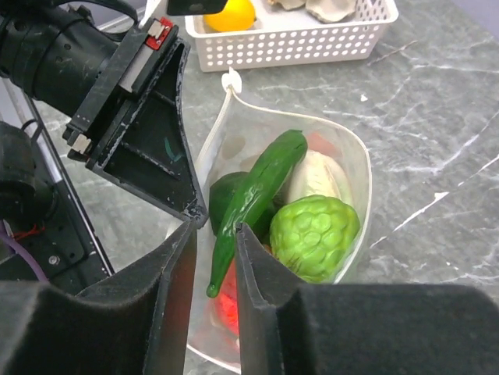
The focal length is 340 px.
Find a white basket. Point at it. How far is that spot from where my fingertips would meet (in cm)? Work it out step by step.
Where the fingertips would meet: at (214, 228), depth ≈ 14.9 cm
White basket: at (307, 42), depth ≈ 48.7 cm
Forward = object depth - fingertip depth = 48.7 - 14.9 = 33.8 cm
Right of the fingertips ≈ 12.1 cm
Down from the fingertips ≈ -22.5 cm
Distance = sqrt(forward^2 + right^2 + down^2) = sqrt(33.8^2 + 12.1^2 + (-22.5)^2) = 42.4 cm
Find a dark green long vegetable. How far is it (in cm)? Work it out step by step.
Location: (284, 152)
Edge pixels: (212, 266), (296, 130)
Size in pixels = sqrt((296 - 212)^2 + (266 - 130)^2) = 160 px
Actual size ≈ 12.9 cm
Depth = focal length * actual size / size in pixels = 340 * 12.9 / 160 = 27.4 cm
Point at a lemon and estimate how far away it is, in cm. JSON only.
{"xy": [234, 19], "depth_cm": 51.3}
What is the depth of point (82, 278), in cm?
41.2
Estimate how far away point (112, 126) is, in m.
0.202
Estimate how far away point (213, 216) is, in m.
0.271
